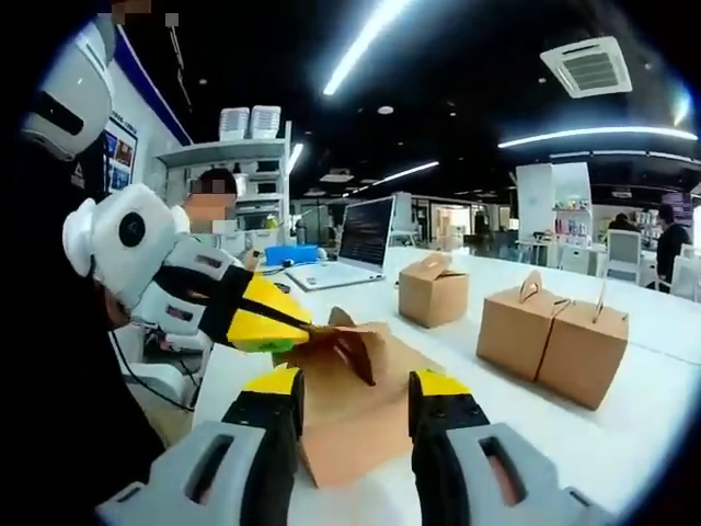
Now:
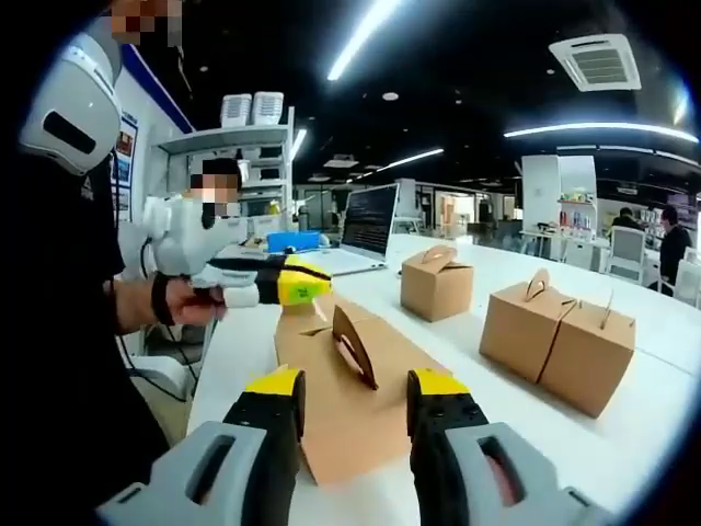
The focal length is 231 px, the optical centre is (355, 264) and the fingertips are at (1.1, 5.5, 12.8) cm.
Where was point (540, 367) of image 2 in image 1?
[537, 365]
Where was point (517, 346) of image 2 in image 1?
[513, 346]
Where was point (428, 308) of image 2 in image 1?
[426, 315]
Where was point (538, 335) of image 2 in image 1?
[532, 334]
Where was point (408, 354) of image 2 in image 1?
[407, 357]
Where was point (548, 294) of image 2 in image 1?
[541, 295]
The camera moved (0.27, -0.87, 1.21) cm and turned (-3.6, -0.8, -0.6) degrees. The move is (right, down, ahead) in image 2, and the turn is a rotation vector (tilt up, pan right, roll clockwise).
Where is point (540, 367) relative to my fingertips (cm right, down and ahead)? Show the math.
Same point in image 1: (537, 365)
Lens distortion: too large to triangulate
Estimated depth ≈ 17.0 cm
Right of the camera ≈ 19.9 cm
Down from the camera ≈ 11.1 cm
Offset = (right, down, depth) - fingertips = (19.9, 11.1, 17.0) - (1.1, 5.5, 12.8) = (18.8, 5.6, 4.2) cm
Between the fingers? no
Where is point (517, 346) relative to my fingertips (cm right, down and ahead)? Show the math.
Same point in image 1: (513, 346)
Lens distortion: large, but it mostly cancels out here
With the camera's turn undone = (513, 346) rotated by (3.6, 0.8, 0.6) degrees = (514, 332)
Disparity in y = 332 - 346 = -14 px
Pixels from centre = 332 - 264 = 68 px
Depth = (focal length * move down - pixels from centre * move ahead) / disparity = (231 * (-0.87) - 68 * 1.21) / (-14) = (-200.97 - 82.28) / (-14) = -283.25 / (-14) = 20.2 cm
Right of the camera ≈ 18.3 cm
Down from the camera ≈ 9.3 cm
Offset = (right, down, depth) - fingertips = (18.3, 9.3, 20.2) - (1.1, 5.5, 12.8) = (17.2, 3.8, 7.4) cm
Between the fingers? no
